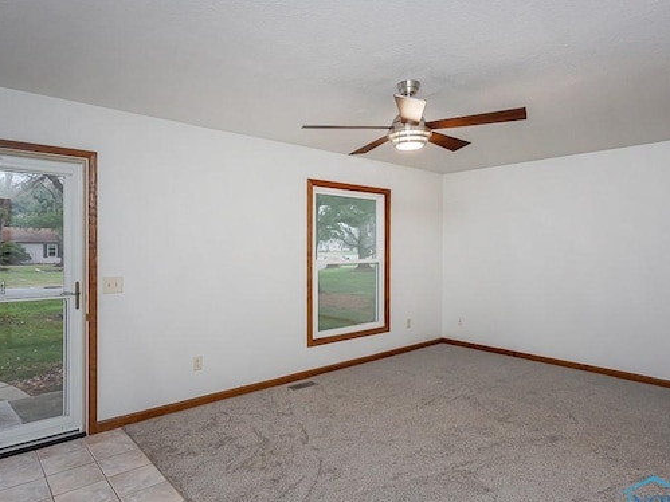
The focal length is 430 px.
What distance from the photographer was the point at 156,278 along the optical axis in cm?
346

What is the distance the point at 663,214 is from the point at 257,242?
13.0ft

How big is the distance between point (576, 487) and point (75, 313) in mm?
3408

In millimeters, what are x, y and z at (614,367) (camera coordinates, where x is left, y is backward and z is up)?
(-2936, -4470, -1222)

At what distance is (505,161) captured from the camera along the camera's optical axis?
509cm

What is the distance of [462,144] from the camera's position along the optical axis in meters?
3.00

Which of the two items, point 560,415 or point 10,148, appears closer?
point 10,148

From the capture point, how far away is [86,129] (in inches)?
124

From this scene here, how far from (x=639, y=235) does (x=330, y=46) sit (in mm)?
3840

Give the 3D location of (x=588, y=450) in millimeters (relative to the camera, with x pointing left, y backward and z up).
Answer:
(-1657, -2774, -1303)

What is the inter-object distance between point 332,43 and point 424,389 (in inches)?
122

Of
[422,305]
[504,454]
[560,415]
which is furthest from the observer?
[422,305]

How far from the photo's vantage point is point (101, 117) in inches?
126

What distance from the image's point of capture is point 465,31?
2068 mm

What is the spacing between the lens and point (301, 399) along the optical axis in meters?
3.78

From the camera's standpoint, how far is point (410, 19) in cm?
197

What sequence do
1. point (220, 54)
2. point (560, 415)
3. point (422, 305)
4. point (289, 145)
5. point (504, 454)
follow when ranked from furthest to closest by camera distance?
1. point (422, 305)
2. point (289, 145)
3. point (560, 415)
4. point (504, 454)
5. point (220, 54)

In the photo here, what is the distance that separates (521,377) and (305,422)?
95.0 inches

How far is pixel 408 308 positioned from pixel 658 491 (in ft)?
11.1

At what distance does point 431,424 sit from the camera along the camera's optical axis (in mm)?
3216

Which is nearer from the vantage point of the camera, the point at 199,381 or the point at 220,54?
the point at 220,54

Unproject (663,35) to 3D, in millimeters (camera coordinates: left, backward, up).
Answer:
(-1602, -2081, 1049)
